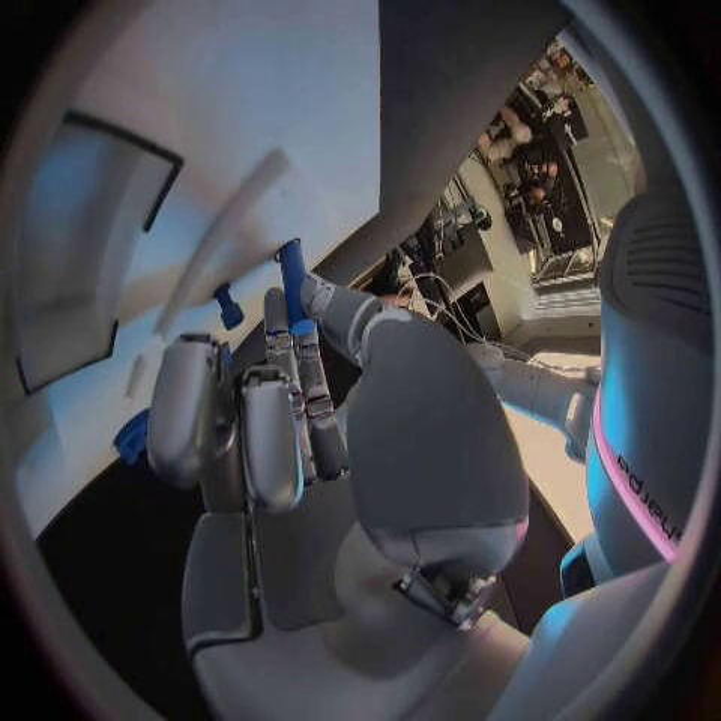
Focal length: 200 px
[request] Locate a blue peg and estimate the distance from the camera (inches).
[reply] x=289, y=278, 4.7 in
